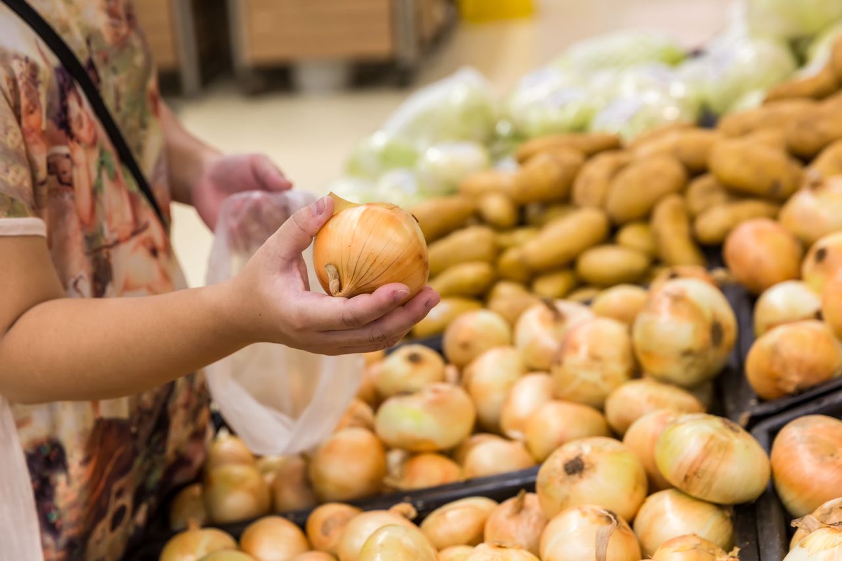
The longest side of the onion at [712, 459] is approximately 8.0 cm.
